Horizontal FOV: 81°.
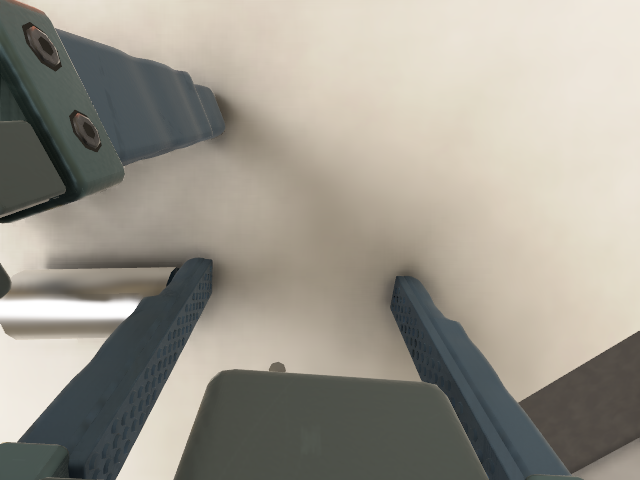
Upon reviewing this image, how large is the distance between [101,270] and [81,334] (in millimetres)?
25

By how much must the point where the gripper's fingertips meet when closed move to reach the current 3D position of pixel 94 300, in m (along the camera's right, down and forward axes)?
(-0.077, 0.003, -0.029)

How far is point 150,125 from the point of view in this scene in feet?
0.218

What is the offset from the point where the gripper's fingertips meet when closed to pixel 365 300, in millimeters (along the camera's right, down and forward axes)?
(28, 8, 4)

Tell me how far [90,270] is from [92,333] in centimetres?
2.5

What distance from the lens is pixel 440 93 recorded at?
0.143 metres

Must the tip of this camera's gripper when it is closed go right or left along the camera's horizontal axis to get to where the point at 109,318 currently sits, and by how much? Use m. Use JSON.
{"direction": "left", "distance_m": 0.071}

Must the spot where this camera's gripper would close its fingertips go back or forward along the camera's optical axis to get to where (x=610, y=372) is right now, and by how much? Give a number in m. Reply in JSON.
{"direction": "forward", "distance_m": 0.970}

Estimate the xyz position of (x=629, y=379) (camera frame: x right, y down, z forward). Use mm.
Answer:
(957, 431, 1149)

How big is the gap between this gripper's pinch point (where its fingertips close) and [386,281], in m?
0.037

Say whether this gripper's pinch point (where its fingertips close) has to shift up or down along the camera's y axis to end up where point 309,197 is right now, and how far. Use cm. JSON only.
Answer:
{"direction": "up", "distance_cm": 3.8}

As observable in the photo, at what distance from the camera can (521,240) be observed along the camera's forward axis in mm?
165

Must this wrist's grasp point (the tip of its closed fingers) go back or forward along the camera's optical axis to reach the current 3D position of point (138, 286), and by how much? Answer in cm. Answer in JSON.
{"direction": "back", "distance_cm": 2.7}

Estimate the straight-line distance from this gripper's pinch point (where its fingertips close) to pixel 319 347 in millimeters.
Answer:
35

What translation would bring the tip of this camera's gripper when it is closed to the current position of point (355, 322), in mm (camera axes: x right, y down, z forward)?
(24, 19, 8)

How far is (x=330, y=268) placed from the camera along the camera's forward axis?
6.52 inches

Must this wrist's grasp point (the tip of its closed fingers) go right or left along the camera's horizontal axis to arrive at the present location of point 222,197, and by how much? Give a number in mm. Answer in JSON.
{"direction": "left", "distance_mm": 33}

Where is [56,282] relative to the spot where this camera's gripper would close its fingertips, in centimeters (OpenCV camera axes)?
(-9.3, -0.4, -2.6)

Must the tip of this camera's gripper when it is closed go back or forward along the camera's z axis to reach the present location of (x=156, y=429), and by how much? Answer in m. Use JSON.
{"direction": "forward", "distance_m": 0.024}

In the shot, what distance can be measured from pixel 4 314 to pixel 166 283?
59mm
